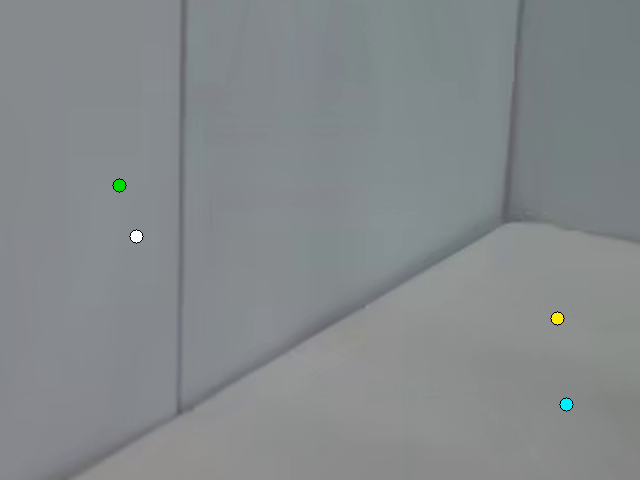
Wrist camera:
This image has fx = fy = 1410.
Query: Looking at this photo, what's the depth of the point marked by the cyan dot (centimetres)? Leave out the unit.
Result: 73.6
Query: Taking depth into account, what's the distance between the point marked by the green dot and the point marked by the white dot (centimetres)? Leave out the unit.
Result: 3.0
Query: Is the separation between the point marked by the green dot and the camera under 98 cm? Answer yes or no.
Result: yes
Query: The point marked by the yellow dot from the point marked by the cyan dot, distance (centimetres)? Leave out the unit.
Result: 11.8
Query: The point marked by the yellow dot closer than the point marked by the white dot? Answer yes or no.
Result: no
